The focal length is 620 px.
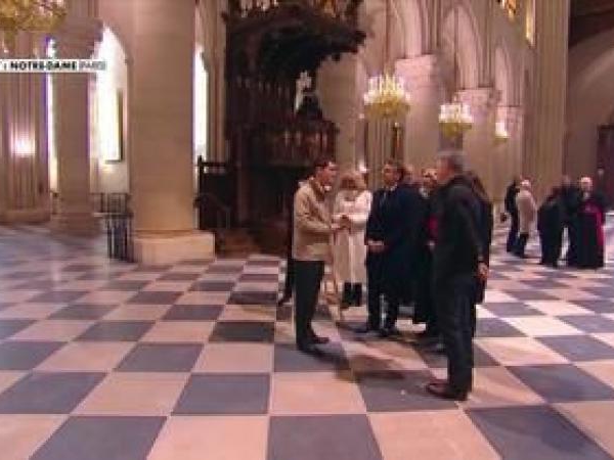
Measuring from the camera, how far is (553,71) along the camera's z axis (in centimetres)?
2671

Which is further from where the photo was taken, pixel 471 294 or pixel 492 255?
pixel 492 255

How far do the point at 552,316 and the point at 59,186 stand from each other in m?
11.5

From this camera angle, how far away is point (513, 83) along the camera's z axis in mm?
25123

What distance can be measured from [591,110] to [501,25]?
14.1 metres

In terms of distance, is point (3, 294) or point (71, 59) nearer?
point (3, 294)

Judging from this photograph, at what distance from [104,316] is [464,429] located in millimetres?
4044

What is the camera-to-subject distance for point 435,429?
3.70 m

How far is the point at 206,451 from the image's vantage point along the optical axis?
11.1ft

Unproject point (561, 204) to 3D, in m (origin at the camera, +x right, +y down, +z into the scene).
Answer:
(4.65, -0.46, 11.22)

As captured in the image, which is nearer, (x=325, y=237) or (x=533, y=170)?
(x=325, y=237)

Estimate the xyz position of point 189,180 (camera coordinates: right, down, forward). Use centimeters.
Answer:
(-192, -81, 1021)

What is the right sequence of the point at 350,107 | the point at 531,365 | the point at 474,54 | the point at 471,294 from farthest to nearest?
the point at 474,54 → the point at 350,107 → the point at 531,365 → the point at 471,294

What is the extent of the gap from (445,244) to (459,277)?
0.24 m

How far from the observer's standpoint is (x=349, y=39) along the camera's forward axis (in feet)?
39.2

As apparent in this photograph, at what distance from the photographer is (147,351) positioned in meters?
5.21

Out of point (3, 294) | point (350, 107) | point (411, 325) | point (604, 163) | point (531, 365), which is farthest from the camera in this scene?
point (604, 163)

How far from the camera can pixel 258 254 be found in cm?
1137

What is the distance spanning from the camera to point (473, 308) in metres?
4.34

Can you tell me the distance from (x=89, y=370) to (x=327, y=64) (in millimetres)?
11513

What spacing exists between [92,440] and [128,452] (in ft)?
0.94

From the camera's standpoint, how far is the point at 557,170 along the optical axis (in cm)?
2657

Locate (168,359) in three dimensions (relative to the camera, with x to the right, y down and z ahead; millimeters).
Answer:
(-1111, 1038, 4992)
